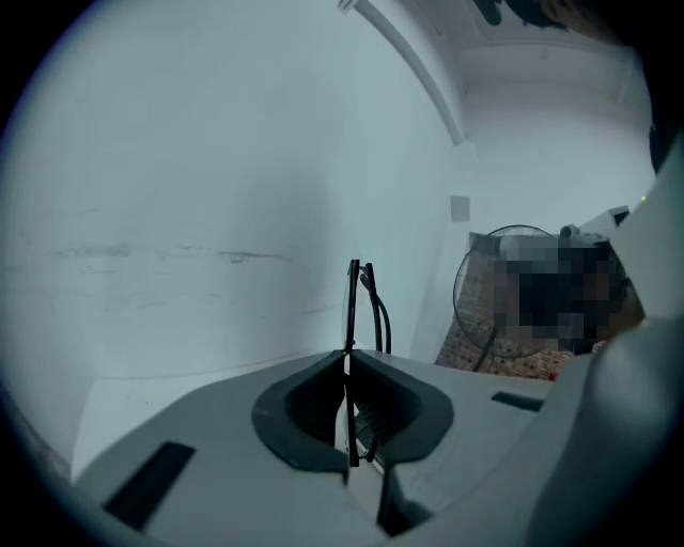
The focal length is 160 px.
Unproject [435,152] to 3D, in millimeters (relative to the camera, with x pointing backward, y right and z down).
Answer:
(-760, 549, -720)

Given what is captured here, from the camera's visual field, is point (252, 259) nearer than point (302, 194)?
Yes

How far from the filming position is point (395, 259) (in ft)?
2.297

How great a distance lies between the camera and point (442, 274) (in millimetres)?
1221

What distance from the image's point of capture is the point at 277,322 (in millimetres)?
395

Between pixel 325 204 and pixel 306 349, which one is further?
pixel 306 349

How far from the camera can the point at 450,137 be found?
2.985 feet

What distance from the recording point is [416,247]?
81.8 centimetres

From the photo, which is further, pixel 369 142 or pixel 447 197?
pixel 447 197

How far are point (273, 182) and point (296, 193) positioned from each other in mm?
60

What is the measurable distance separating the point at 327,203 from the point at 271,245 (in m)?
0.182

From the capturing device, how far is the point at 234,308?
317mm

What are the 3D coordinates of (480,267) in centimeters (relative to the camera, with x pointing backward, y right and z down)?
(-117.7, 120.2, -4.0)

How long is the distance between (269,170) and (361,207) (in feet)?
0.960

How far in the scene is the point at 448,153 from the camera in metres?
0.914

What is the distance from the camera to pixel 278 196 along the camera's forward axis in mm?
321

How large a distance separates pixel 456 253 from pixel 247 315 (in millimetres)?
1476
